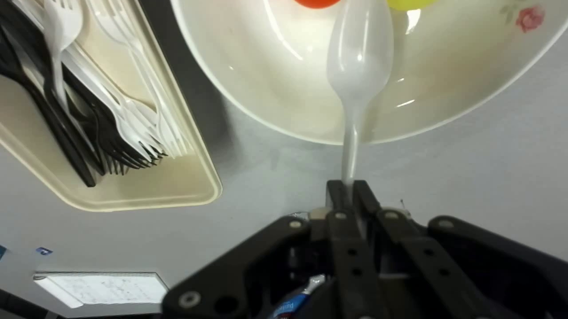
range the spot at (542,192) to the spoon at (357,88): 12.4 in
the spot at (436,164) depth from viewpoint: 12.8 in
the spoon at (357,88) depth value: 6.4 in
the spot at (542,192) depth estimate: 13.9 in
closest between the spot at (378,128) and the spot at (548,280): the spot at (548,280)
